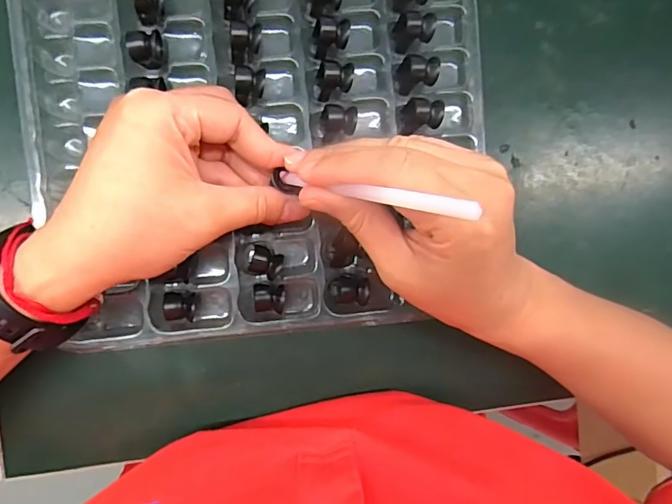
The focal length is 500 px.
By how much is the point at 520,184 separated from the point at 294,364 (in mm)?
185

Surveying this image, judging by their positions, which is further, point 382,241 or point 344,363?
point 344,363

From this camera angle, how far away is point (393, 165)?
198mm

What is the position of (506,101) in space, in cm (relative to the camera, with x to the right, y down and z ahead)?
(10.9, -9.7, 32.5)

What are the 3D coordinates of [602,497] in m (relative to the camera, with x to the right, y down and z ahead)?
(0.119, 0.109, 0.227)

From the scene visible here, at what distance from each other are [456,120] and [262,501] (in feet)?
0.754

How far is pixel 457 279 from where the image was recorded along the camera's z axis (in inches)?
8.65

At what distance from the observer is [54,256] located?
0.201m

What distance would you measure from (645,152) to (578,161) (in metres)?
0.047

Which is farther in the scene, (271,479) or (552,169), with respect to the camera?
(552,169)

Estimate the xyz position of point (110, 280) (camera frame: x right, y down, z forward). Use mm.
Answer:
(-95, 12, 208)

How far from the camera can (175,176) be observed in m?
0.209

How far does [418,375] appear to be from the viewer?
34.5 centimetres

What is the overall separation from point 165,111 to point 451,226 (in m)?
0.126

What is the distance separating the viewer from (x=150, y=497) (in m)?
0.228

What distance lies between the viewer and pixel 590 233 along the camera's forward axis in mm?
341

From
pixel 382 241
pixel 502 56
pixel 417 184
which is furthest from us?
pixel 502 56

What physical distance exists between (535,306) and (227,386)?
18.5cm

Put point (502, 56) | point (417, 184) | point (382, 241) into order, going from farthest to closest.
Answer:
point (502, 56), point (382, 241), point (417, 184)

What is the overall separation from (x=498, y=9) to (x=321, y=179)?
0.193m

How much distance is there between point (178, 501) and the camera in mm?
225

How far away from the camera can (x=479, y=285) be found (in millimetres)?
222

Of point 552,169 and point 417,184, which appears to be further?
point 552,169
